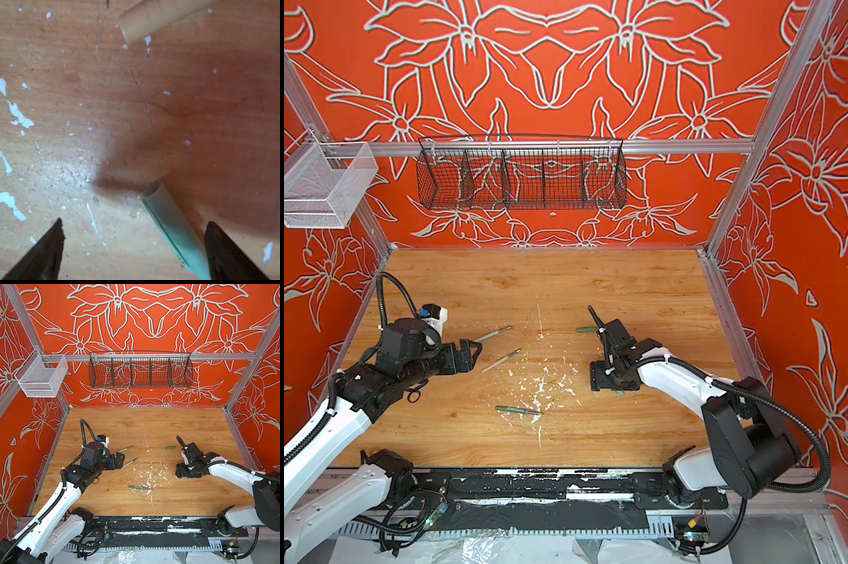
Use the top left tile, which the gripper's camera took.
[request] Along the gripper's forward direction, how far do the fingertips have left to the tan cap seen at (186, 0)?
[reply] roughly 3.4 cm
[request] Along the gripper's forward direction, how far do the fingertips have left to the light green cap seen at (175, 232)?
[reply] roughly 0.6 cm
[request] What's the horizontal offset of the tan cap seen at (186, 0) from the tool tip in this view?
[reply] 2.4 cm right
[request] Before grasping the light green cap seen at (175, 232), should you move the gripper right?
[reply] yes
